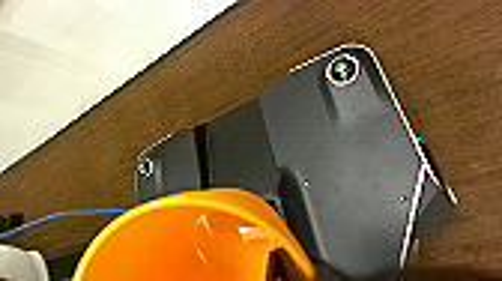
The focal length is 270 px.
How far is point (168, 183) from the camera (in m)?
0.673
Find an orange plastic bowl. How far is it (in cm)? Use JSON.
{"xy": [198, 240], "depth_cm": 15.5}
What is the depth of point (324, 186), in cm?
45.1
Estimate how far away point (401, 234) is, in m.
0.380
